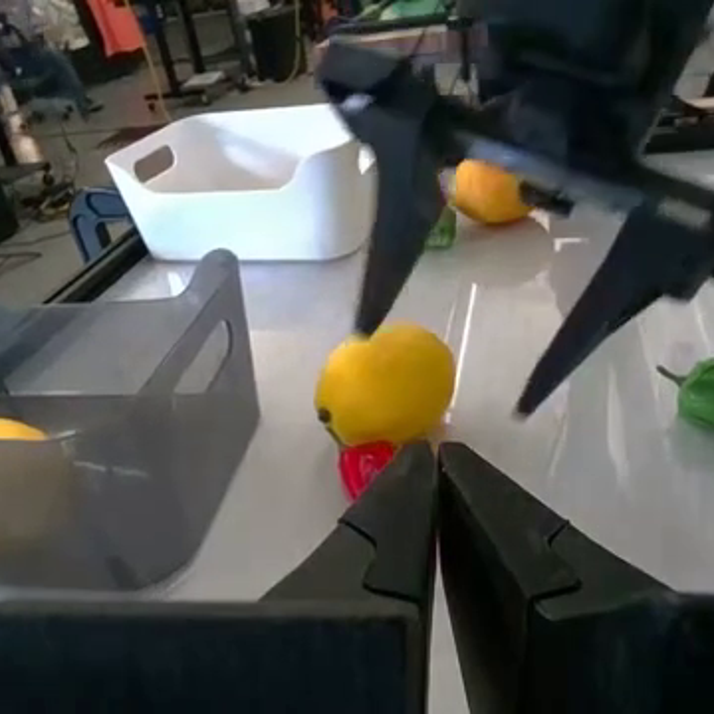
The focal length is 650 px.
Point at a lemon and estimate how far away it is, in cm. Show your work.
Pixel: (387, 377)
Edges: (318, 384), (453, 384)
Size in pixels = 453 − 318 = 135 px
Real size ≈ 5.9 cm
Depth = focal length × real size / size in pixels = 650 × 5.9 / 135 = 28.4 cm
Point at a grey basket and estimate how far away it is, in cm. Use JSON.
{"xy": [123, 375], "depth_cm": 34.4}
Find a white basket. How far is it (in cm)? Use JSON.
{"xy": [268, 157], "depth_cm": 56.8}
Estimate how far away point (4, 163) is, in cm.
358.3
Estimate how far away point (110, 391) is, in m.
0.353
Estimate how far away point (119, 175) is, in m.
0.472
